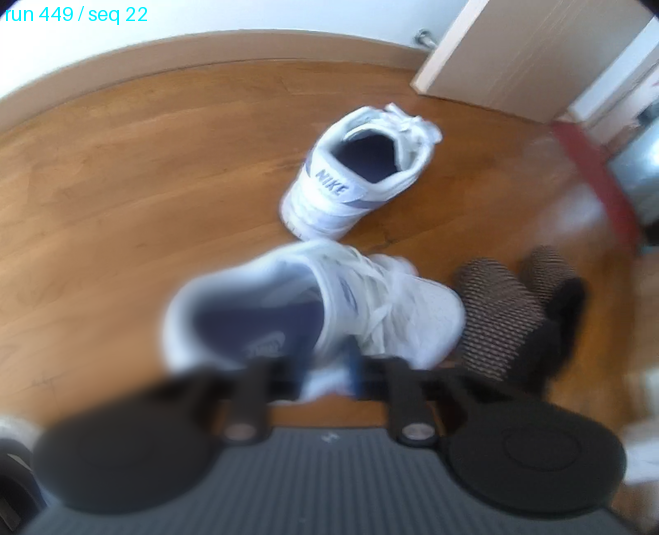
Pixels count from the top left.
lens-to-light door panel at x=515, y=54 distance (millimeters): 464
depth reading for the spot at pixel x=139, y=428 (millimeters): 52
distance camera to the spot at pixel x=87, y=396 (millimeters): 181
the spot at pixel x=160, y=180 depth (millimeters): 288
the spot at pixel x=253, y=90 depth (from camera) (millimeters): 393
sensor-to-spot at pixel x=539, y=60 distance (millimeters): 495
